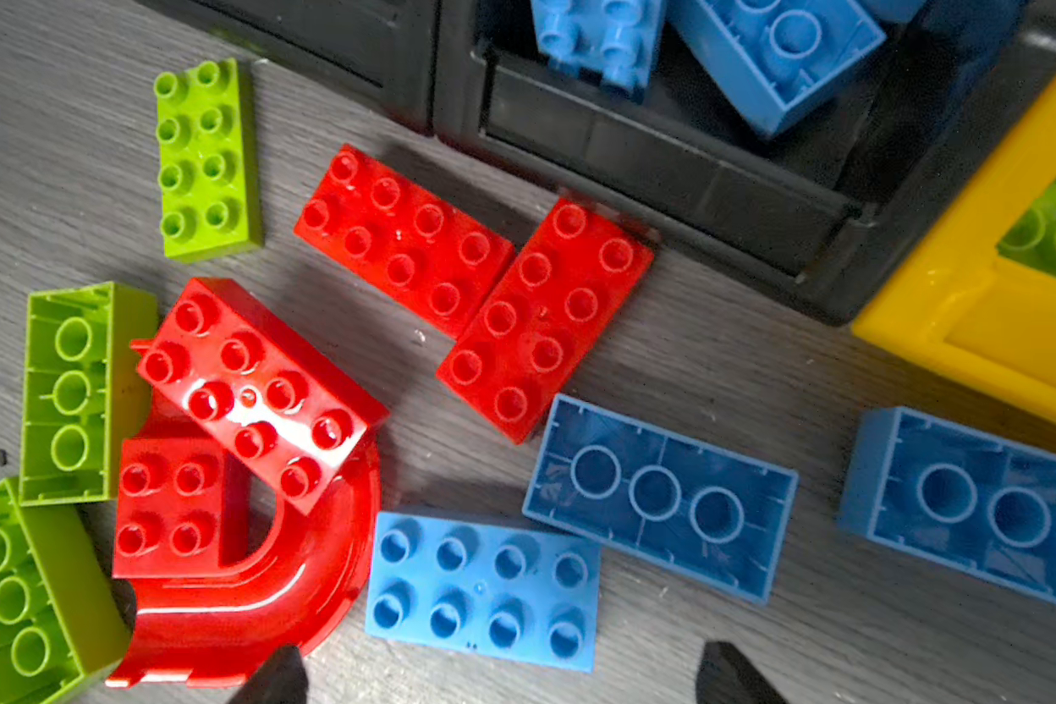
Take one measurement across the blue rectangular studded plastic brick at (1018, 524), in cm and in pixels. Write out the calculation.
Actual size ≈ 3.1 cm
Endpoints: (1000, 584), (1041, 450)
Size in pixels = √((1041 - 1000)² + (584 - 450)²) = 140 px
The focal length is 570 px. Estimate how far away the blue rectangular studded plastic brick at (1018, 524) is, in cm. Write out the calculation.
Depth = focal length × actual size / size in pixels = 570 × 3.1 / 140 = 12.6 cm
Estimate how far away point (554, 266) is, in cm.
16.4
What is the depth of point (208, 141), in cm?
19.8
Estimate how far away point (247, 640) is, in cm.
17.1
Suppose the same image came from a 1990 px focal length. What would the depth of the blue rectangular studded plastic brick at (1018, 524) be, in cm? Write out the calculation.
Depth = focal length × actual size / size in pixels = 1990 × 3.1 / 140 = 44.1 cm
